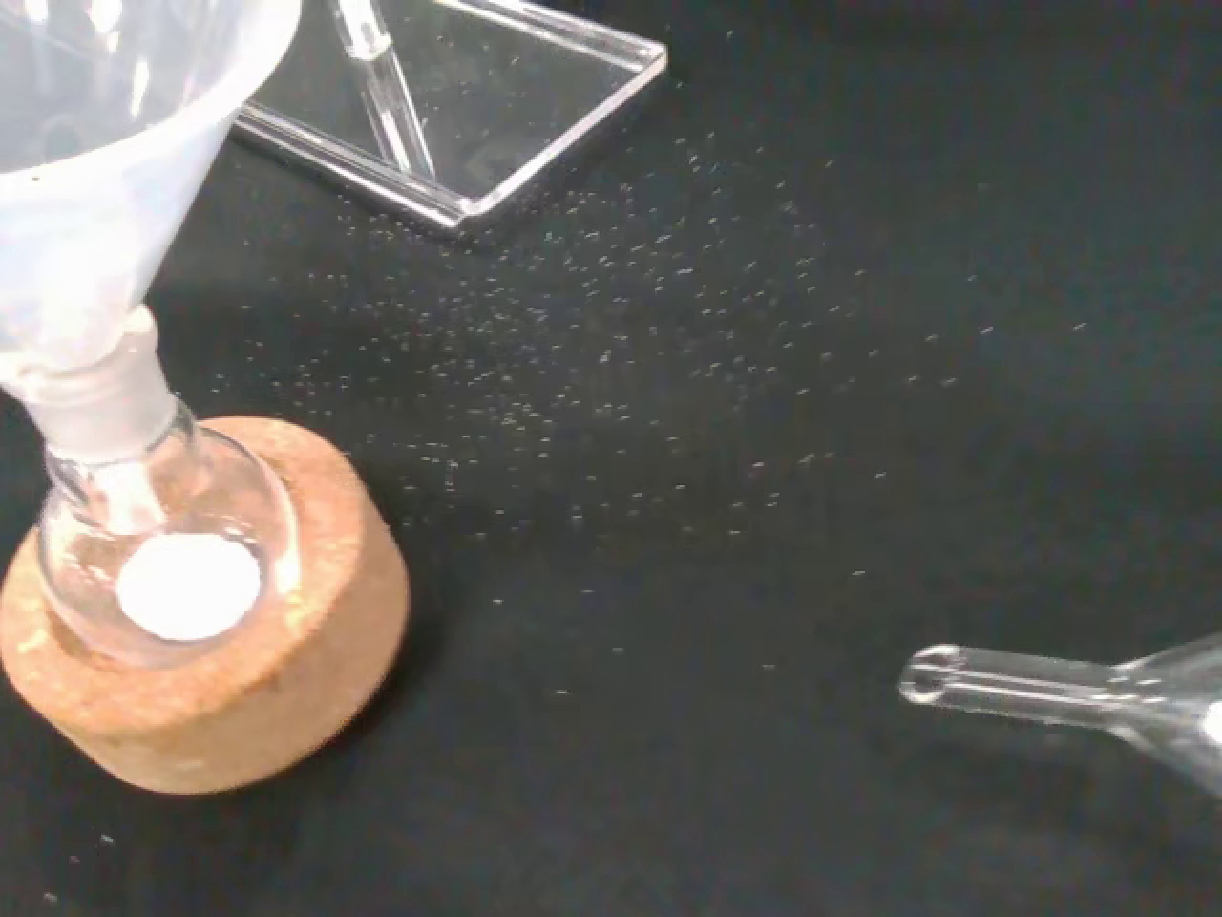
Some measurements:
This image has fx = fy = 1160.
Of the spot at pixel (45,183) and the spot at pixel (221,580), the spot at pixel (45,183) is higher.
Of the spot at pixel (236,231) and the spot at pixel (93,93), the spot at pixel (236,231) is lower.
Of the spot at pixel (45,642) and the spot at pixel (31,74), the spot at pixel (45,642) is lower.
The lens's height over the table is 21.2 centimetres.
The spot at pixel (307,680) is 2.0 centimetres above the table.
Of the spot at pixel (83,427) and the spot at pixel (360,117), the spot at pixel (360,117) is lower.
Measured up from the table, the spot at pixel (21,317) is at 11.4 centimetres.
